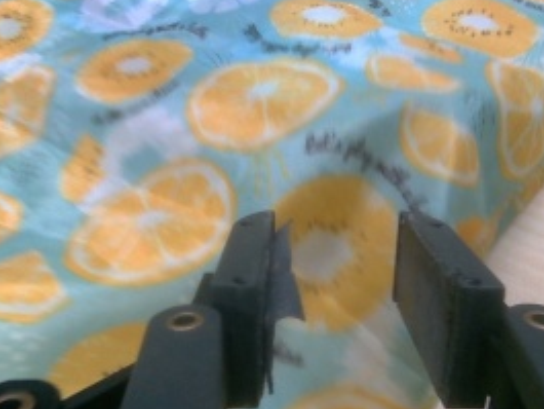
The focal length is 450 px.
**Question:** From the viewpoint of this shot, is pixel [372, 183] under 30 cm away? Answer in JSON.
**Answer:** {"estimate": true}

**Question:** Estimate how far from the lens pixel [128, 27] is. Answer in cm. Answer in JSON.
**Answer:** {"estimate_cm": 20.9}

**Question:** Distance from camera to pixel [48, 333]: does it exceed 9 cm? Answer in JSON.
**Answer:** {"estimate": true}

